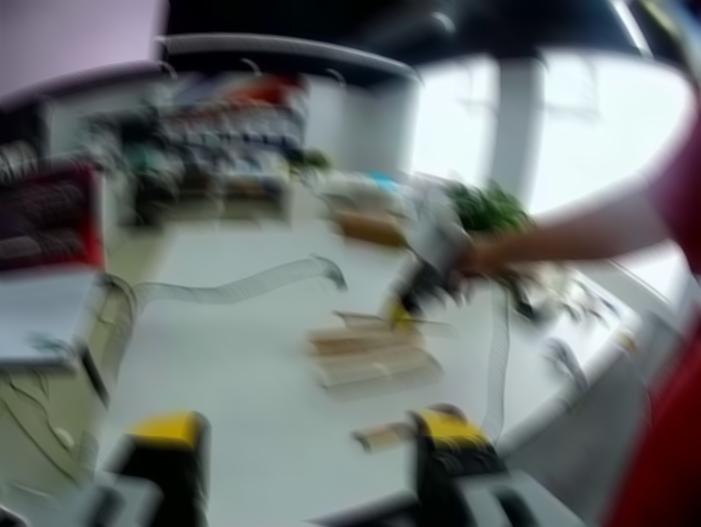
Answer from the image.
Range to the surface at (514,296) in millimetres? 851 mm.
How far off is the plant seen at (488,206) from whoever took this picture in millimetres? 1083 mm.
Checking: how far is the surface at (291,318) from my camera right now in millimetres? 625 mm.
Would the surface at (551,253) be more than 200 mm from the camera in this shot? Yes.
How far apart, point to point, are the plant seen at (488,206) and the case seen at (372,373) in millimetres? 899 mm.
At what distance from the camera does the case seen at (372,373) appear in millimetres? 497 mm.
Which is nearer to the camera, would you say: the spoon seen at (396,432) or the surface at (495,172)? The spoon seen at (396,432).
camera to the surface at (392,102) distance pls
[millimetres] 4979 mm.
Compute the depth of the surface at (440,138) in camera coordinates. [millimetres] 3881 mm.
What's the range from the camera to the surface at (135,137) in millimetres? 2863 mm.
